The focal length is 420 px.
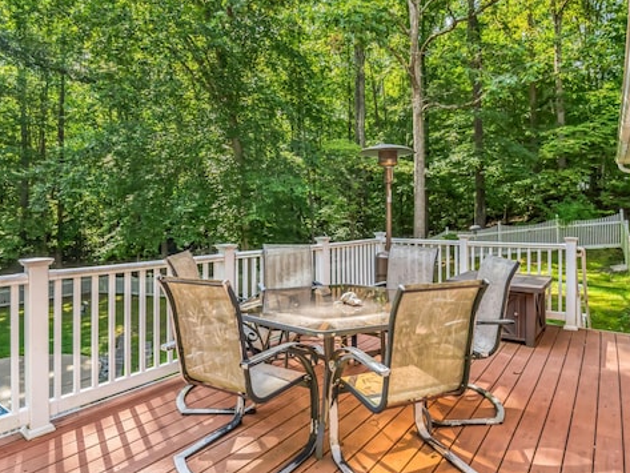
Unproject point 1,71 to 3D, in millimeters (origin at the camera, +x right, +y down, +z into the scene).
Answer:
(-8855, -4702, 12243)

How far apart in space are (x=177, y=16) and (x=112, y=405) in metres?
8.16

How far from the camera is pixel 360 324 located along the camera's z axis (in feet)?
8.50

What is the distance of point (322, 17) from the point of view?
26.5 ft

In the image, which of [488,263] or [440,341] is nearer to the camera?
[440,341]

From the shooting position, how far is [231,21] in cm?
903

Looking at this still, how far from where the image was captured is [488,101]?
10.6 m

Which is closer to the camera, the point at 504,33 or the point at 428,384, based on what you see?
the point at 428,384

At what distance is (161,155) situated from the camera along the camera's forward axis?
929 centimetres

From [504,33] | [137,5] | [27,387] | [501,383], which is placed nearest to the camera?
[27,387]

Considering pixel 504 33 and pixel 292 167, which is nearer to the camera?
pixel 292 167

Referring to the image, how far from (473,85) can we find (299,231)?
21.4 feet

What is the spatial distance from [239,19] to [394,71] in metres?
5.80

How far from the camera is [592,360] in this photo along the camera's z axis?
3914mm

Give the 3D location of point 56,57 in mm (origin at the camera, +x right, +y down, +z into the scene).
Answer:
(-6254, -4347, 10410)

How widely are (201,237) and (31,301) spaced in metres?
6.96

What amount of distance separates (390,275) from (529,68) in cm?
721

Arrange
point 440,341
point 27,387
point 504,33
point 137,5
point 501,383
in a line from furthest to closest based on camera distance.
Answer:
point 504,33 > point 137,5 > point 501,383 > point 27,387 > point 440,341

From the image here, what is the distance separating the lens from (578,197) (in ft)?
44.0

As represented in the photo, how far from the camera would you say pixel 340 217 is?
11.7m

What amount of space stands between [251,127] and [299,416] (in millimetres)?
7654

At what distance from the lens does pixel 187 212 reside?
9077 mm

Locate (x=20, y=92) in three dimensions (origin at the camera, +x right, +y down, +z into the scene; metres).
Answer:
(-8.30, -4.08, 12.20)
